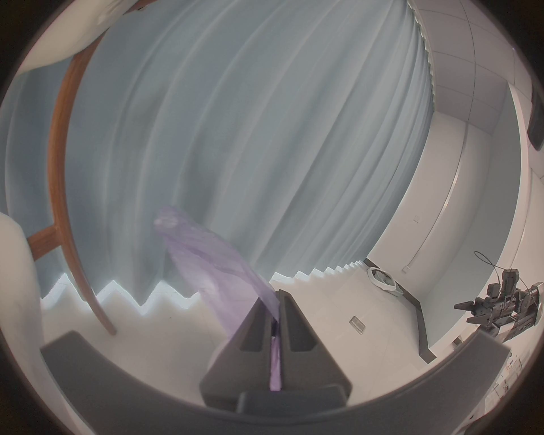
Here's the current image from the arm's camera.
Ranking the point at [309, 98] and the point at [144, 197] by distance from the camera, which comes out farther?
point at [309, 98]
Tell me how far into the scene the point at [226, 98] sits, measured from the camera. Measure in millimeters.
281
Estimate, in the real 3D scene, the distance from the point at [309, 98] to the point at [281, 141]. Measure in millimeters.
172
What is the depth value of the point at [281, 141]? Measure in millimeters.
419
At what distance from the camera does the point at [292, 174] appear? Measure in millimeters.
444
Is the camera more than 1000 millimetres away from the point at [213, 329]? Answer yes or no.
no
Estimate the distance between the camera and the point at [192, 170]. Measure in millimeters.
334
